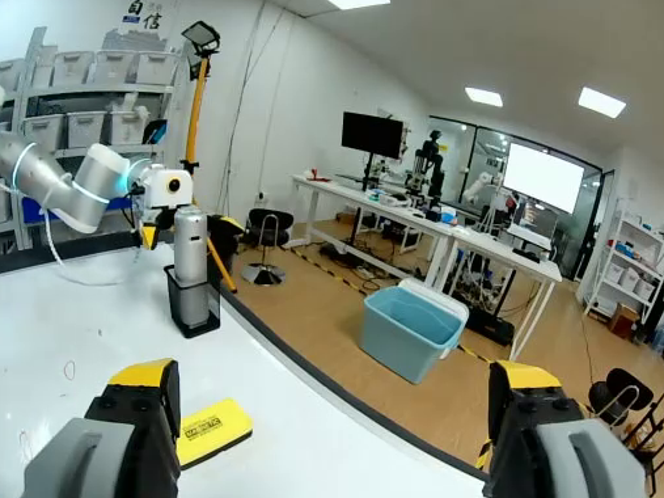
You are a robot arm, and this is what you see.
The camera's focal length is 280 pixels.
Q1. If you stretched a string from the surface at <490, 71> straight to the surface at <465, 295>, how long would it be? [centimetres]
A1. I'd say 290.1 cm.

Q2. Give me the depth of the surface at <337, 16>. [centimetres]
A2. The depth is 232.6 cm.

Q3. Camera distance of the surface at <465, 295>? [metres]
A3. I'd estimate 2.463 m.

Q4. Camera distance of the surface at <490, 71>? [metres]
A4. Depth: 2.631 m.

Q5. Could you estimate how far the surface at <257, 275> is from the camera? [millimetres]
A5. It's 2170 mm away.

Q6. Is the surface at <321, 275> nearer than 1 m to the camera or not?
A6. No.

